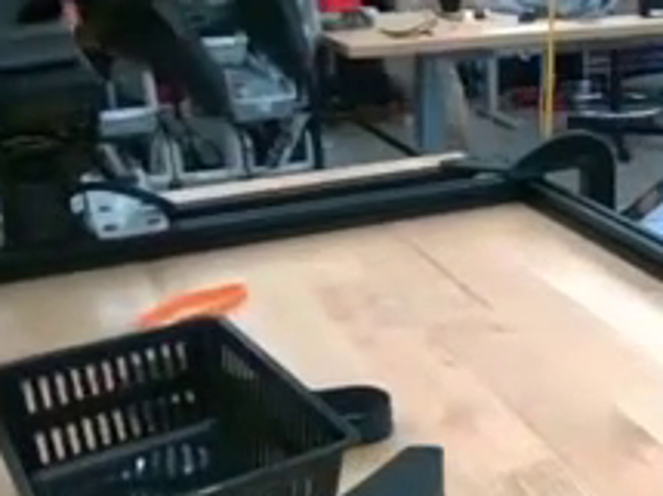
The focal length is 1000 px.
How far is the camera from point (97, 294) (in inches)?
27.15

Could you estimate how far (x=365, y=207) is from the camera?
78.6cm

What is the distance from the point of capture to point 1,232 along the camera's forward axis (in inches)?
29.12

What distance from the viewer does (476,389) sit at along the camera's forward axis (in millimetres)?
509

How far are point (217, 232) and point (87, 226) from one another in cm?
9.1

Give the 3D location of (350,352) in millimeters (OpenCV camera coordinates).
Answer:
(12, 59, 565)

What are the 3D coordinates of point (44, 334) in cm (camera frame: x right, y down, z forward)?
(-17.0, 5.3, 63.1)

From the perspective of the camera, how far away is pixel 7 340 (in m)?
0.625

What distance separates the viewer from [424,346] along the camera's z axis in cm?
56.6

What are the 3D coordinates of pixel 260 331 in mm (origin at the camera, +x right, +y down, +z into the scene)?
(-40, 50, 606)

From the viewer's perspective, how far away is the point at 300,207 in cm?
79.1

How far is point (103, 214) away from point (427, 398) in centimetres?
36.2

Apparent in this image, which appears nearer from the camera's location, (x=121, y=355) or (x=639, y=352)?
(x=121, y=355)

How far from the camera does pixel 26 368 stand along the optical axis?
0.453 metres

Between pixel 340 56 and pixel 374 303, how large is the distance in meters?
1.877

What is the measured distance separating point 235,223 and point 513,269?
0.708 ft

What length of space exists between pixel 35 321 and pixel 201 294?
0.337 feet

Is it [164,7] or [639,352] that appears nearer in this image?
[164,7]

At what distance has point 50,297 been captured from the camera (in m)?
0.690

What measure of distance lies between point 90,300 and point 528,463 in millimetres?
353
